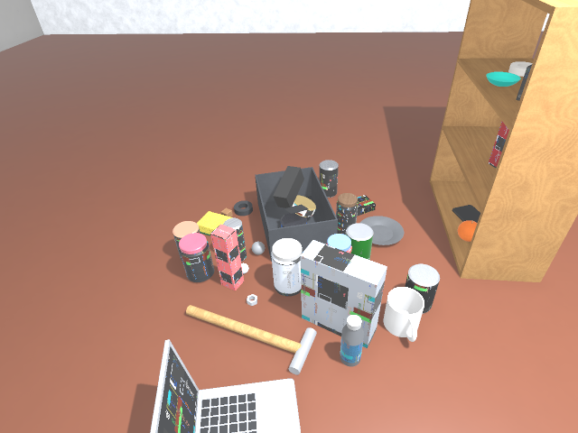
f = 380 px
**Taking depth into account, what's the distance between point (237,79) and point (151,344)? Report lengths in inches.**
74.5 in

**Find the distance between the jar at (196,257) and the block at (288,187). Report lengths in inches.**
14.1 in

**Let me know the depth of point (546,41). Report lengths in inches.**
26.6 in

